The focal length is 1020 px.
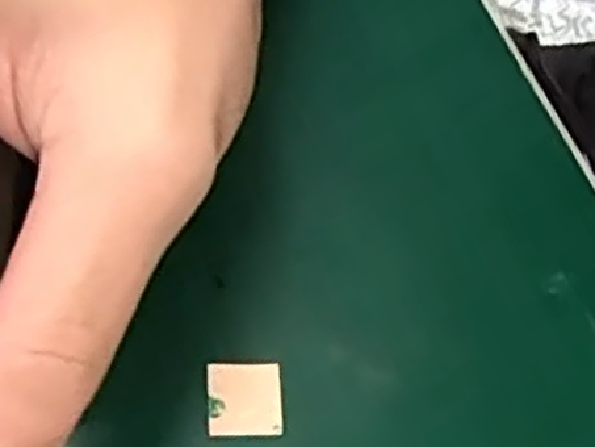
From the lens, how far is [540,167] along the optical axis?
0.251 metres

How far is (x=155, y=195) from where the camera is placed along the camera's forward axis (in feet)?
0.540

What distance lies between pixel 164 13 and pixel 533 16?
3.585 ft

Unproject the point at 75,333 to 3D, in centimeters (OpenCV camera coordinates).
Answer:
(-3.4, 1.7, 15.5)

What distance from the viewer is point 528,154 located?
25.4 centimetres

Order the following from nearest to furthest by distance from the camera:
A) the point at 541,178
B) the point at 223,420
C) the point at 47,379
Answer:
1. the point at 47,379
2. the point at 223,420
3. the point at 541,178

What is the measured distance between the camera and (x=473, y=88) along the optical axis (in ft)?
0.860

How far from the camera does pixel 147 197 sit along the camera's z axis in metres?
0.164

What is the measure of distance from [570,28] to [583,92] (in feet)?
2.419

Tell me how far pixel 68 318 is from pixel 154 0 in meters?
0.056

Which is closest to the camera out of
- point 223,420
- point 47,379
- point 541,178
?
point 47,379

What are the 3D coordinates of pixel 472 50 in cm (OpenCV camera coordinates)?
(4.5, -4.5, 26.7)

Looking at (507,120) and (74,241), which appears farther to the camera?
(507,120)

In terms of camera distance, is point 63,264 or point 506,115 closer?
point 63,264

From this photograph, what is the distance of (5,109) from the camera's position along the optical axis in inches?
6.52

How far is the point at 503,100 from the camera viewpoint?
261mm

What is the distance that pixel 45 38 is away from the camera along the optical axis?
164 mm

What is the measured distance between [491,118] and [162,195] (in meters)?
0.119

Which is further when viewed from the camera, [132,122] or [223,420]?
[223,420]

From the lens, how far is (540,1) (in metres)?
1.213

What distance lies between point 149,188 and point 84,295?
2.0 cm

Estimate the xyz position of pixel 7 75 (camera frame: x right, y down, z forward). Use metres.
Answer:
(-0.047, -0.024, 0.163)
